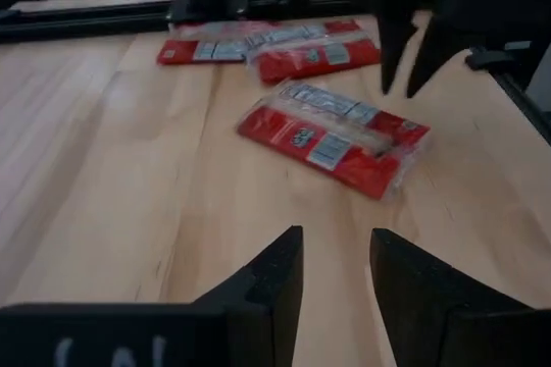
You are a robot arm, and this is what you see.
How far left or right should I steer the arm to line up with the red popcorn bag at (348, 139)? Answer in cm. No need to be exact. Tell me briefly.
Estimate: 2 centimeters to the right.
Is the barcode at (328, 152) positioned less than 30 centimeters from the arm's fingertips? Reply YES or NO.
YES.
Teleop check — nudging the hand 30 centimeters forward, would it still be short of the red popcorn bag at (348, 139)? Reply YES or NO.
NO.
